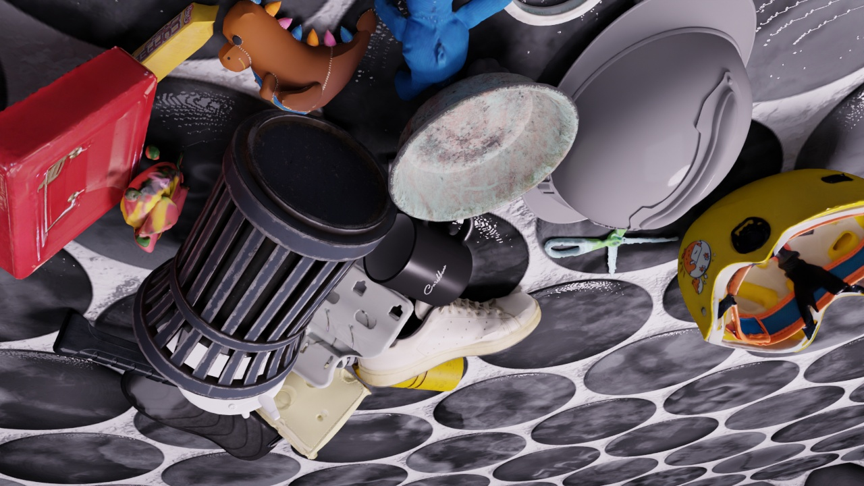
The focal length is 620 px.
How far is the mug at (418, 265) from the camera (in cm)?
64.6
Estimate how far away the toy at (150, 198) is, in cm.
51.6
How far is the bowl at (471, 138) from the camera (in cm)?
49.0
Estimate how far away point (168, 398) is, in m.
0.771
